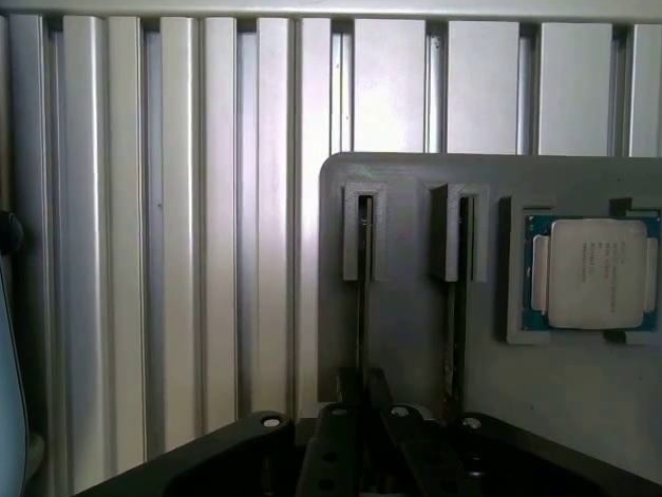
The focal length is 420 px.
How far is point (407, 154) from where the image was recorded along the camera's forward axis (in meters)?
0.169

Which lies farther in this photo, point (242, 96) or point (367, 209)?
point (242, 96)

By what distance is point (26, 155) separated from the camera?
172 mm

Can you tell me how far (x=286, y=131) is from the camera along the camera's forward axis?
17.5 centimetres

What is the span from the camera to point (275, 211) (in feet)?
0.576

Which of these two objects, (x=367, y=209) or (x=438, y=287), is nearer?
(x=367, y=209)

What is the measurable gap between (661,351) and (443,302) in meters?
0.094

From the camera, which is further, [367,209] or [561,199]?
[561,199]

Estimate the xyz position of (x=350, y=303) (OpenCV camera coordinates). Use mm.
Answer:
(8, 22, 167)

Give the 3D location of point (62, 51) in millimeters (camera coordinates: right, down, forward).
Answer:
(-113, -83, 174)

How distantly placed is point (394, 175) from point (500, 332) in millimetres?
77

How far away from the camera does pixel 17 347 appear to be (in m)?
0.173

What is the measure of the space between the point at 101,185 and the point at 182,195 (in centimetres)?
3.4

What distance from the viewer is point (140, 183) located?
0.174m

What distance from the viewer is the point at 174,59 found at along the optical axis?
173mm

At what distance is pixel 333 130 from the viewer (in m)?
0.175

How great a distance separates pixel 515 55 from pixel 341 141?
8.2cm

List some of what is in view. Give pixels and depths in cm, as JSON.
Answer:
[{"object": "ram", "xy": [361, 312], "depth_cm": 16.5}, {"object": "square silver processor", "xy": [596, 272], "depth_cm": 15.5}, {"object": "slotted end bracket", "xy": [363, 233], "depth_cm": 14.8}, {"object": "holder", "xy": [414, 344], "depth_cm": 16.8}]
